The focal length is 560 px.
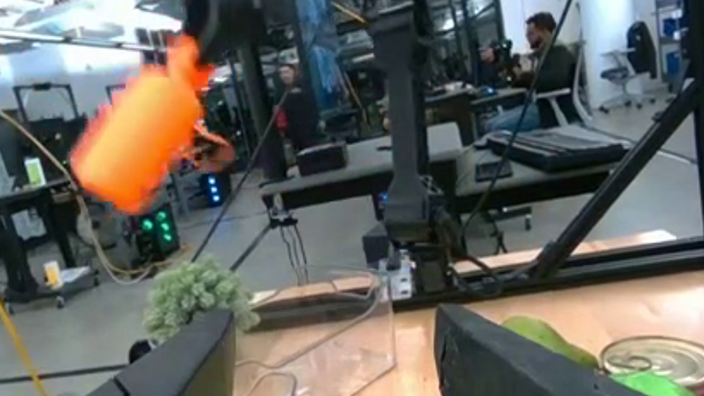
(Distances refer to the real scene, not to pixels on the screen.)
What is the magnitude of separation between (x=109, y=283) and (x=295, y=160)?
373.1cm

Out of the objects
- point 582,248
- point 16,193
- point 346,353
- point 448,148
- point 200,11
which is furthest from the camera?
point 16,193

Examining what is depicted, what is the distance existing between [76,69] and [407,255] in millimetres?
5240

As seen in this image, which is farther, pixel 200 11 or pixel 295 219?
pixel 295 219

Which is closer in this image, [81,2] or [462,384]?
[462,384]

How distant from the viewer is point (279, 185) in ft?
4.22

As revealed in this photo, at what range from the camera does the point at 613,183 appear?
0.74 metres

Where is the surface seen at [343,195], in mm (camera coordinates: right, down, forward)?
(-22, -5, 1241)

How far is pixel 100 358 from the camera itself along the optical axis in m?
2.93

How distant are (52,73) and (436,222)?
534.7 centimetres

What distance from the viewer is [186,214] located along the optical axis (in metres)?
5.44

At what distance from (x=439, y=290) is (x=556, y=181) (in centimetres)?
46.4

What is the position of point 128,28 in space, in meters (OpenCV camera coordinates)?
(-2.162, -1.643, 5.240)

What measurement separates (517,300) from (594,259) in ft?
0.44

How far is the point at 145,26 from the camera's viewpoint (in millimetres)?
5286

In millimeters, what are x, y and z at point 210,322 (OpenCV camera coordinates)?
(-25, 22, 95)

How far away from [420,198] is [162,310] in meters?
0.37

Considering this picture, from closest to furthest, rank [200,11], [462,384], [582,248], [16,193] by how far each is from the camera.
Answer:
[462,384]
[200,11]
[582,248]
[16,193]

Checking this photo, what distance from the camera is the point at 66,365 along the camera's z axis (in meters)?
2.91

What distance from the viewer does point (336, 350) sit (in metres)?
0.70

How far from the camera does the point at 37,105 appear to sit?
15.007ft

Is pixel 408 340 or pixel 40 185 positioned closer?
pixel 408 340

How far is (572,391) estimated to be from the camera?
0.07m
